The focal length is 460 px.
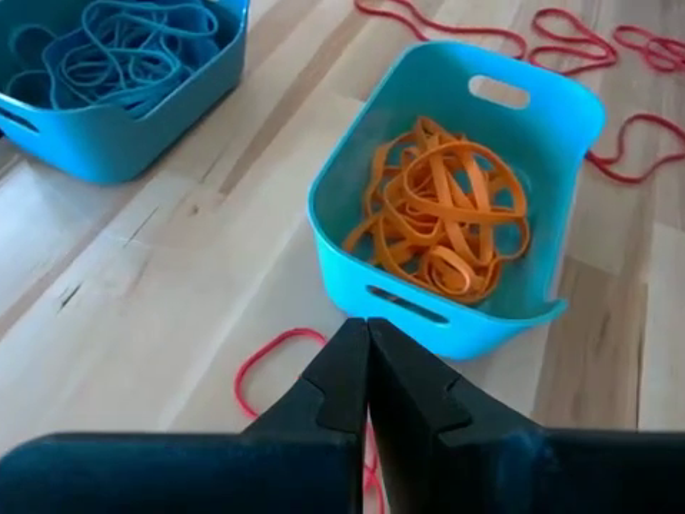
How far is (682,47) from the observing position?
0.377 meters

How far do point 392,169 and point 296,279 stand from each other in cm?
7.5

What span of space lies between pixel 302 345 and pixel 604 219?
18.7 centimetres

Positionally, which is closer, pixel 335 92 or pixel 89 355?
pixel 89 355

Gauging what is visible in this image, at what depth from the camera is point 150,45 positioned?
0.267 meters

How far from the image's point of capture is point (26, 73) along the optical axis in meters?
0.248

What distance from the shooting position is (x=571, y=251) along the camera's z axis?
0.826 feet

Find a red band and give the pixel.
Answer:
(260,362)

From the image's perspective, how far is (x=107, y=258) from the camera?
0.224 m

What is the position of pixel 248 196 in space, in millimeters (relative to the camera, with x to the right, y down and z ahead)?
(-52, -33, 254)

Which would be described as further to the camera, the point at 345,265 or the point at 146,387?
the point at 146,387

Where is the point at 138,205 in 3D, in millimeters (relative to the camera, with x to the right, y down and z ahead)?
(-109, -27, 244)

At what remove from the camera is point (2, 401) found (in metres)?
0.183

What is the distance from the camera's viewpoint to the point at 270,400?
193 millimetres

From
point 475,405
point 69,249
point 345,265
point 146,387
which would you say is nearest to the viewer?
point 475,405

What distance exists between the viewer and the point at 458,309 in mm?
160

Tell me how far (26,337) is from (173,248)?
0.075 metres

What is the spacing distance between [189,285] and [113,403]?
2.39 inches
